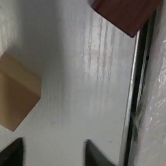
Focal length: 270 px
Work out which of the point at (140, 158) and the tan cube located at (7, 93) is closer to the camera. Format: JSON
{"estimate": "tan cube located at (7, 93)"}

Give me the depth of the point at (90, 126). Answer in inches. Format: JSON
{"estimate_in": 7.9}

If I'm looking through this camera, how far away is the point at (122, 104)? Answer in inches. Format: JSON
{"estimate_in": 7.8}

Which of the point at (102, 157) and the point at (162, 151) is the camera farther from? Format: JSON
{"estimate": "point at (162, 151)"}

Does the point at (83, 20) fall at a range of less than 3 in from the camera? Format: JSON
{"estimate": false}

